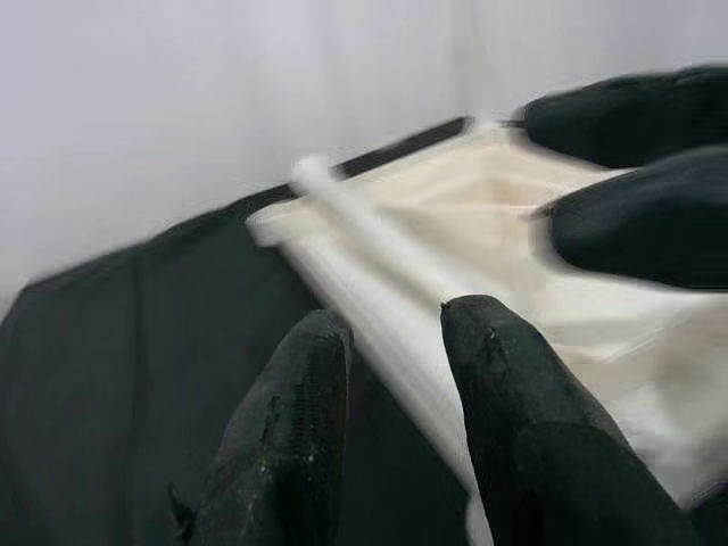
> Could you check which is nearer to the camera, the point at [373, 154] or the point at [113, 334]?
The point at [113, 334]
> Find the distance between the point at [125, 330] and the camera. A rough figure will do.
48 cm
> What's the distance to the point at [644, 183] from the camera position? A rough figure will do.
9 cm
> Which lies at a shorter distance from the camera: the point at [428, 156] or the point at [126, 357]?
The point at [126, 357]
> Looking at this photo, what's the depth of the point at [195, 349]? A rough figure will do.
41 cm
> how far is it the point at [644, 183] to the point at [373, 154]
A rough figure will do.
80 cm
